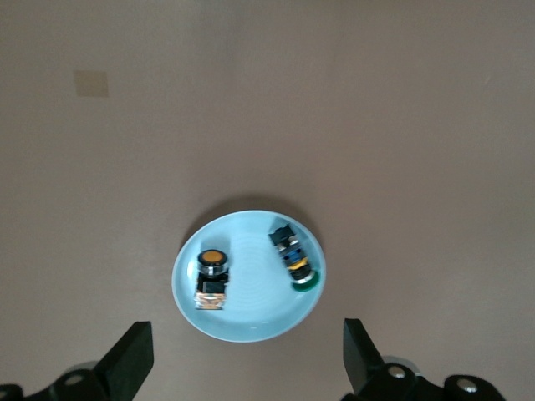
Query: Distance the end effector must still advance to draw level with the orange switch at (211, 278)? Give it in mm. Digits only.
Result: 205
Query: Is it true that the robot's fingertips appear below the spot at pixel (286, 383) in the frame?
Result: no
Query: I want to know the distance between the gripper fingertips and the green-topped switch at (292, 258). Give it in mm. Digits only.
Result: 208
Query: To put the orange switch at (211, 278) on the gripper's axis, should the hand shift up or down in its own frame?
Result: down
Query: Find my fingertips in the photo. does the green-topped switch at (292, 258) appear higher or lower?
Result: higher
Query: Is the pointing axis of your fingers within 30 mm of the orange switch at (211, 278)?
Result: no
